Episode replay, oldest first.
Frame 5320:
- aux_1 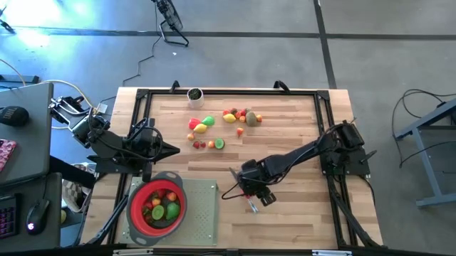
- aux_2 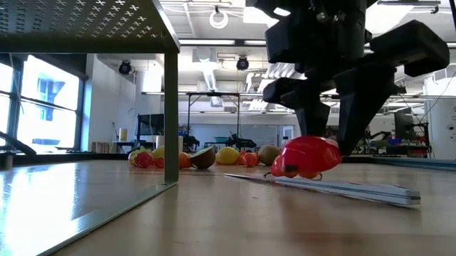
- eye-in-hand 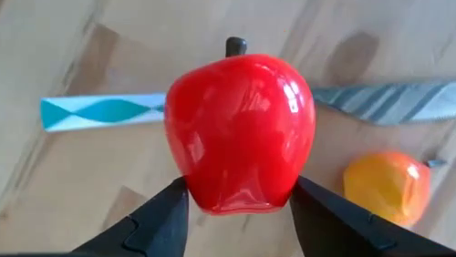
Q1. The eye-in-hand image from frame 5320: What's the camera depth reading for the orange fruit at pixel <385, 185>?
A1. Around 11.6 cm

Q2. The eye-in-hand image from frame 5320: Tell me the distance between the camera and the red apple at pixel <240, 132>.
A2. Around 8.6 cm

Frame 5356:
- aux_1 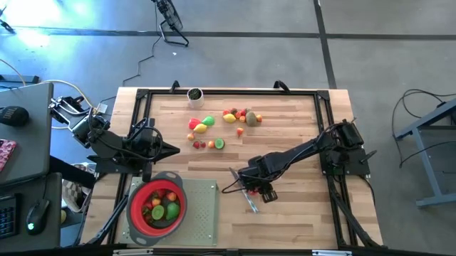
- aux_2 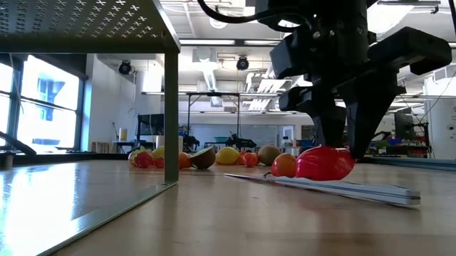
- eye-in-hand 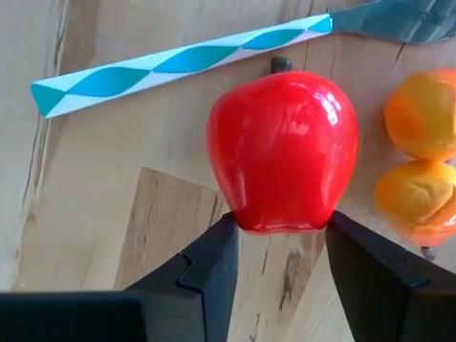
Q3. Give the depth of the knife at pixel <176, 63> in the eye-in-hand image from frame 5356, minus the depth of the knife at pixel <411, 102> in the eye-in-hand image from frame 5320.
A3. -2.2 cm

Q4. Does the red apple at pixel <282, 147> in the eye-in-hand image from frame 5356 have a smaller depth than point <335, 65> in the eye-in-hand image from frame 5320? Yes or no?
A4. Yes

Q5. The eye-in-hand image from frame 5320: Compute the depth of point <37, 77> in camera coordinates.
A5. Around 13.4 cm

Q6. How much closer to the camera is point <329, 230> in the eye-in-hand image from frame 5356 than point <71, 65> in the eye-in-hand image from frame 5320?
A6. 3.7 cm

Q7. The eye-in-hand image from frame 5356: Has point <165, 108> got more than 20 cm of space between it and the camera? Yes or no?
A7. No

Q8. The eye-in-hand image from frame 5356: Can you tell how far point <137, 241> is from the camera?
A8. Around 14.6 cm

